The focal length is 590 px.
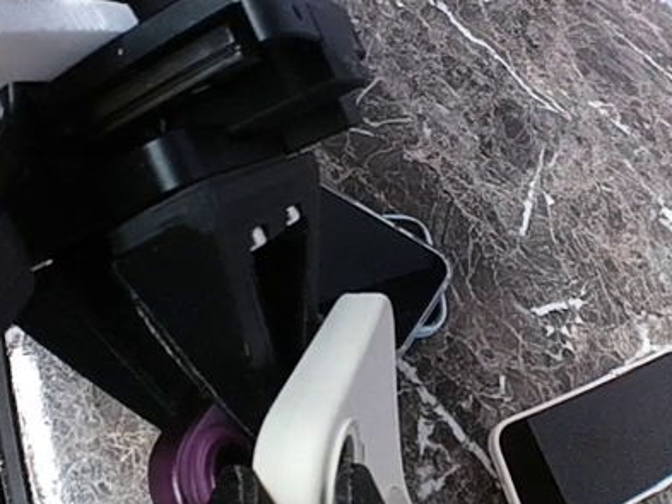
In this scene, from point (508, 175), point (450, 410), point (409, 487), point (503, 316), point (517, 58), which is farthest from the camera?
point (517, 58)

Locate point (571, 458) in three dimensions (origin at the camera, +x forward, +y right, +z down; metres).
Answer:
(0.291, 0.129, 0.114)

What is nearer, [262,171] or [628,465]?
[262,171]

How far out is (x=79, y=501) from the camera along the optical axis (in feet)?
0.83

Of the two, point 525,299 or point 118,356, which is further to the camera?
point 525,299

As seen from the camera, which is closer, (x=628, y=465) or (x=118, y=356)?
(x=118, y=356)

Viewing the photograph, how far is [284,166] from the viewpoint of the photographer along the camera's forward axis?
0.12 m

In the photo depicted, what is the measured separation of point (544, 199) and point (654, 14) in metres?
0.35

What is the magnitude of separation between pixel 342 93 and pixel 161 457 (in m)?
0.08

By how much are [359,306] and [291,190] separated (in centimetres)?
2.9

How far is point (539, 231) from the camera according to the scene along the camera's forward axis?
376 millimetres

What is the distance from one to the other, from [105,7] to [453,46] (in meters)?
0.42

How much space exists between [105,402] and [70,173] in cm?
21.9

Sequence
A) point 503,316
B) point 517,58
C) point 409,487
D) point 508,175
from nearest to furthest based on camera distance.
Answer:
1. point 409,487
2. point 503,316
3. point 508,175
4. point 517,58

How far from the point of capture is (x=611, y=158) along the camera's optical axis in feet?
1.39

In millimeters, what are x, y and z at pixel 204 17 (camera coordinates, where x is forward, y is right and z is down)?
(80, -19, -35)

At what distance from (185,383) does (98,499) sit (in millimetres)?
192

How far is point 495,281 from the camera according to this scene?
1.158 feet

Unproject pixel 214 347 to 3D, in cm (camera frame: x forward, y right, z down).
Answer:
(10.1, -2.1, 1.7)

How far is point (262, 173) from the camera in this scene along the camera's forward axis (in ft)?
0.37

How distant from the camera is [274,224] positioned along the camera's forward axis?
116mm

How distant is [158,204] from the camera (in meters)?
0.09

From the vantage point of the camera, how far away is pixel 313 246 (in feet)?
0.45
